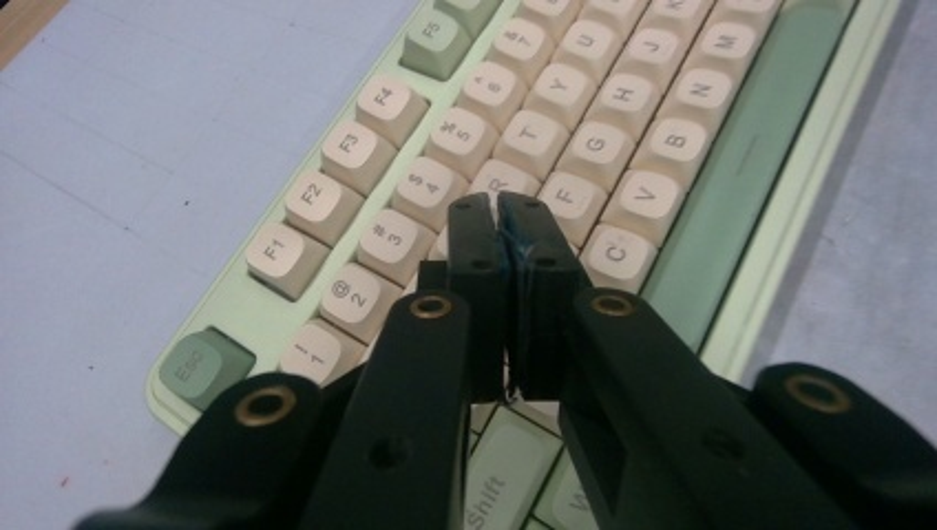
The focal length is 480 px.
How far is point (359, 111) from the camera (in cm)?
14.8
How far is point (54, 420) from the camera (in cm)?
17.3
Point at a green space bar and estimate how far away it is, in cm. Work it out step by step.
Pixel: (703, 248)
Endpoints: (712, 149), (774, 178)
Size in the image = √((774 − 712)² + (178 − 149)²) = 68 px
Physical size ≈ 1.8 cm
Depth = focal length × physical size / size in the image = 480 × 1.8 / 68 = 12.7 cm
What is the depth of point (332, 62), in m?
0.21
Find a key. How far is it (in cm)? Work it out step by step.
Pixel: (283, 255)
Endpoints: (255, 238), (310, 275)
Size in the image = √((310 − 255)² + (275 − 238)²) = 66 px
Physical size ≈ 1.9 cm
Depth = focal length × physical size / size in the image = 480 × 1.9 / 66 = 13.8 cm
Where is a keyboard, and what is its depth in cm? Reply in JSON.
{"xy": [648, 111], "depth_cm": 14.0}
